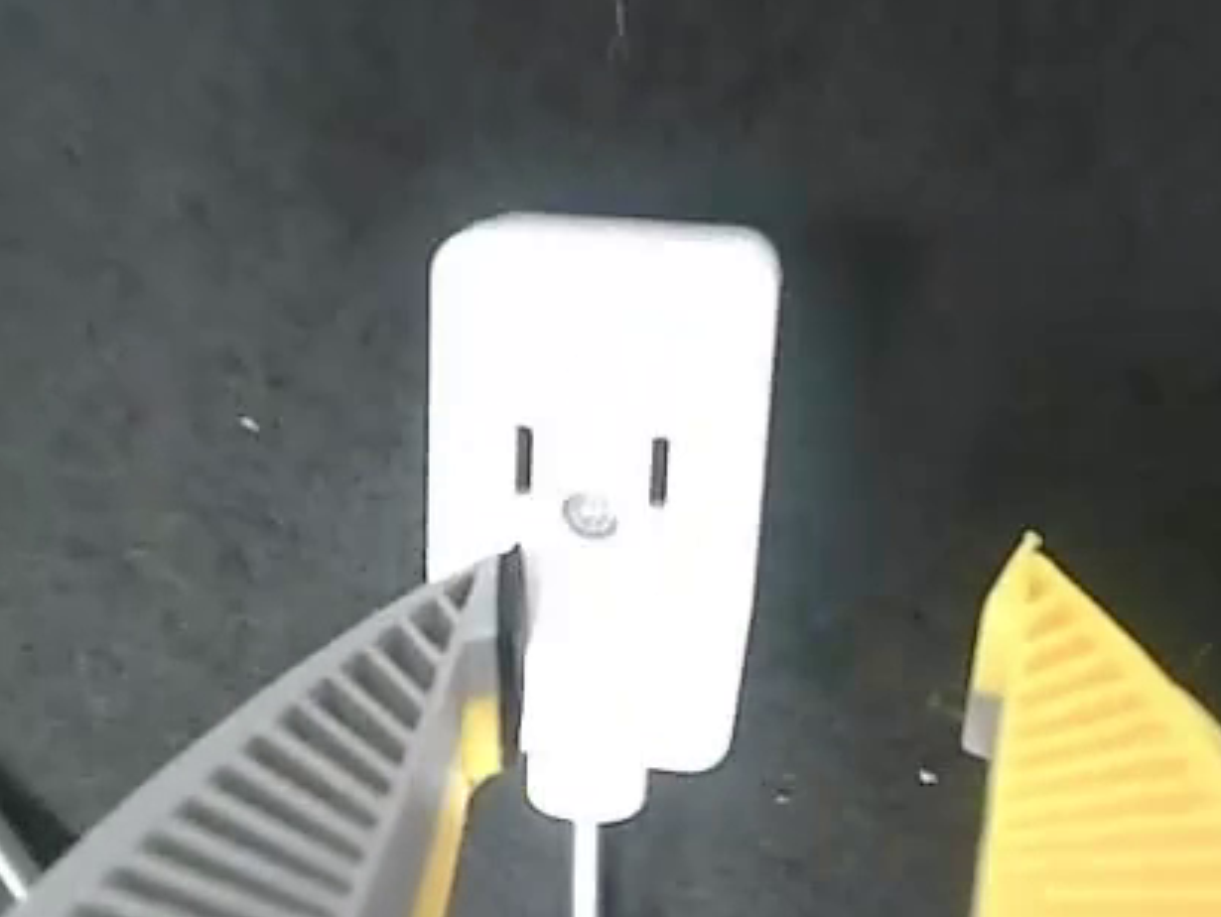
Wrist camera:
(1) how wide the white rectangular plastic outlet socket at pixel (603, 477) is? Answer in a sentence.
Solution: For the white rectangular plastic outlet socket at pixel (603, 477), the width is 3.0 cm.
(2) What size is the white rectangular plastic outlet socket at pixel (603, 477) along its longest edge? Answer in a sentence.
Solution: Tip to tip, the white rectangular plastic outlet socket at pixel (603, 477) measures about 5.6 cm.
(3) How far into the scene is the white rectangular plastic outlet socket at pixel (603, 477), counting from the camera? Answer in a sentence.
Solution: The distance between the camera and the white rectangular plastic outlet socket at pixel (603, 477) comes out to 12.0 cm.
